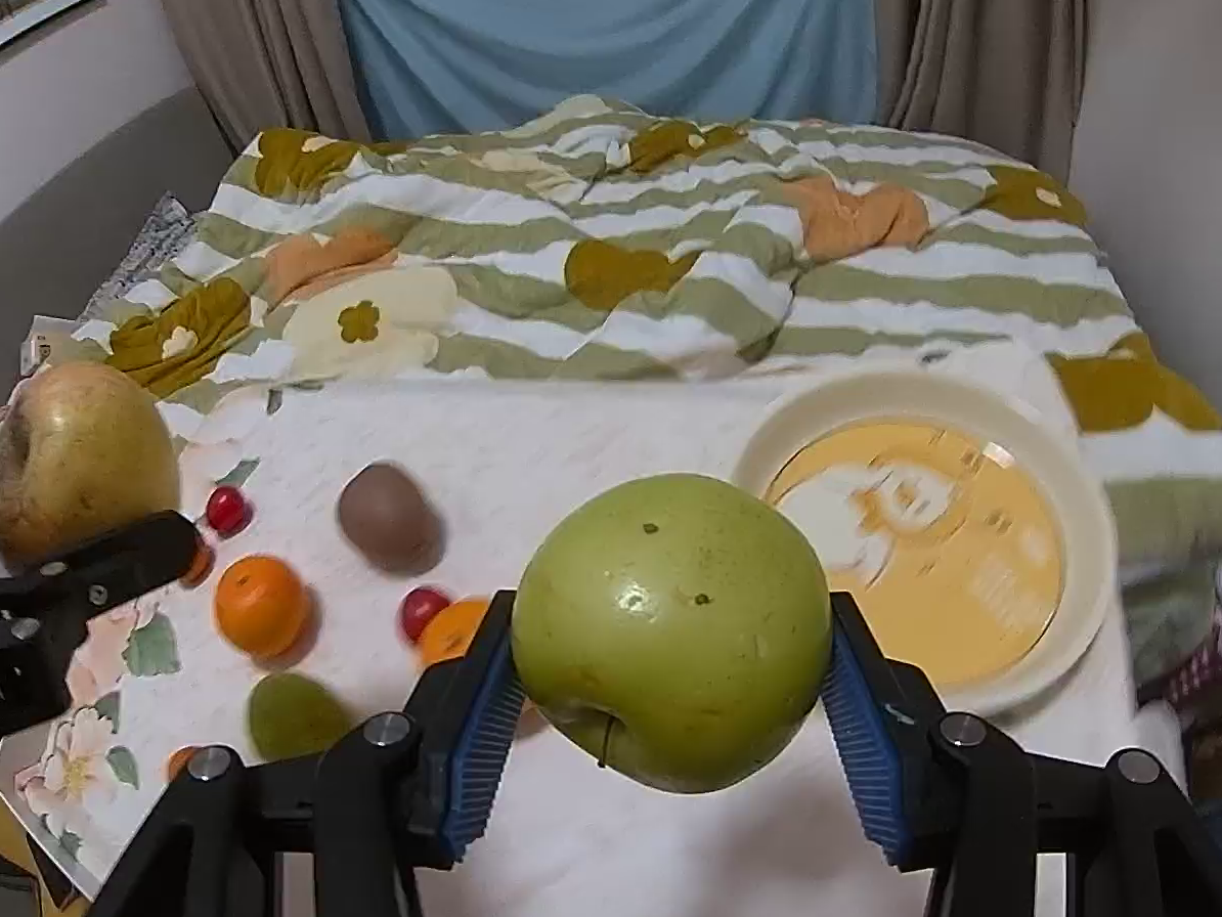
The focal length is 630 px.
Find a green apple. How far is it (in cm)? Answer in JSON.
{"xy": [670, 629], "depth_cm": 8.4}
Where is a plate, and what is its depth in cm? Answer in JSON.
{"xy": [961, 519], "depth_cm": 30.3}
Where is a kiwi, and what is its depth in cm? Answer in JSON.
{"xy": [296, 717], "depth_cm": 22.5}
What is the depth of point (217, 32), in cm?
103.4
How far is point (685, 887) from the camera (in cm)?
20.8
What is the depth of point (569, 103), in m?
1.23
